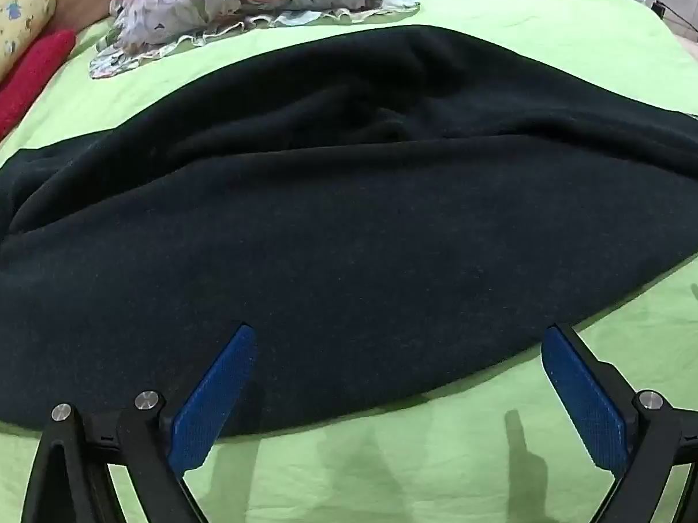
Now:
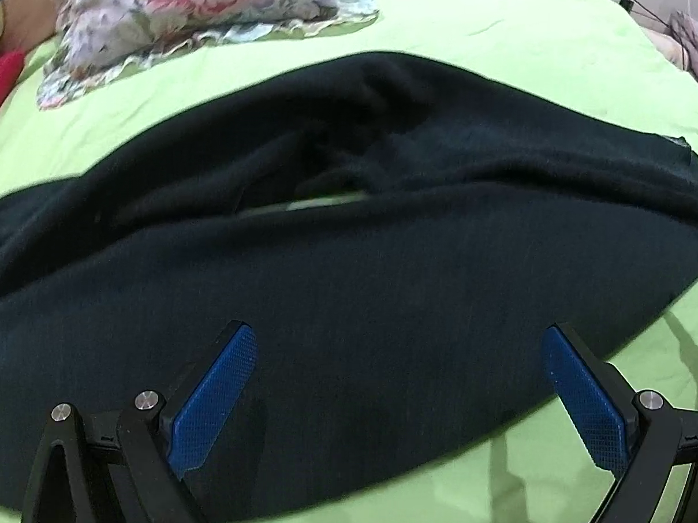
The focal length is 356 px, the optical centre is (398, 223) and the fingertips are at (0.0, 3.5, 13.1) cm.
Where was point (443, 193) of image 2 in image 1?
[476, 142]
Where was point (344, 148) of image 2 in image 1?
[385, 106]
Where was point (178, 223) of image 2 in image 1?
[227, 156]
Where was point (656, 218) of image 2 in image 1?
[678, 179]
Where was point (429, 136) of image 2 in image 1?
[465, 101]
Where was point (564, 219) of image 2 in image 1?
[589, 170]
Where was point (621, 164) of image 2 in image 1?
[644, 128]
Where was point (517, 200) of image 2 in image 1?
[545, 152]
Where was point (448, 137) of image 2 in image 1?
[483, 101]
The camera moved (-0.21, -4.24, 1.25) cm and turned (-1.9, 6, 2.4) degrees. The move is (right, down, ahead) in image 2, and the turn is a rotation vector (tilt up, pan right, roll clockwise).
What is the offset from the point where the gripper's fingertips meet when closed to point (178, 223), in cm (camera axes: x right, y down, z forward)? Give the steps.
In image 1: (227, 156)
Lens distortion: too large to triangulate
Depth by eye ≈ 17.1 cm
Right of the camera ≈ -12.2 cm
Down from the camera ≈ 0.0 cm
Offset = (right, down, depth) - fingertips = (-12.2, 0.0, 17.1) - (0.0, 3.5, 13.1) = (-12.2, -3.5, 4.0) cm
Is that point where the fingertips would close? no
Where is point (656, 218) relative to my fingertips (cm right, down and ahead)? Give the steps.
In image 1: (678, 179)
Lens distortion: too large to triangulate
Depth by eye ≈ 20.2 cm
Right of the camera ≈ 18.1 cm
Down from the camera ≈ -0.3 cm
Offset = (right, down, depth) - fingertips = (18.1, -0.3, 20.2) - (0.0, 3.5, 13.1) = (18.1, -3.8, 7.1) cm
Is that point where the fingertips would close? no
